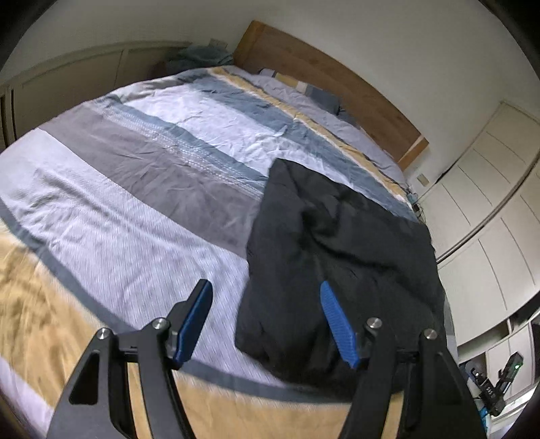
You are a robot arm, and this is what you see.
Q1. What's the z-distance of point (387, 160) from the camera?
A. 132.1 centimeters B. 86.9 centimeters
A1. A

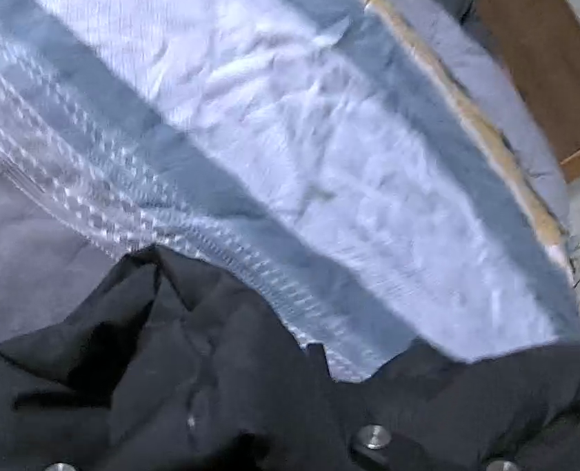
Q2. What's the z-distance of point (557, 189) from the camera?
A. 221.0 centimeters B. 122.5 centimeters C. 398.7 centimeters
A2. B

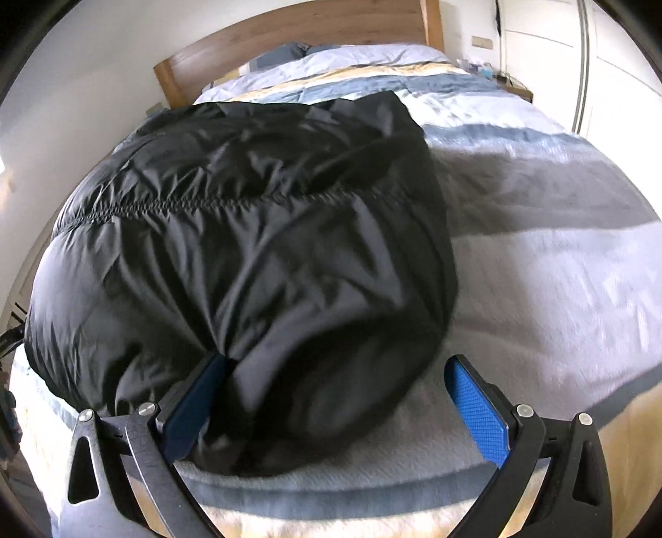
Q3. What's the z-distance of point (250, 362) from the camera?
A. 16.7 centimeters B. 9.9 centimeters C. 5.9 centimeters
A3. B

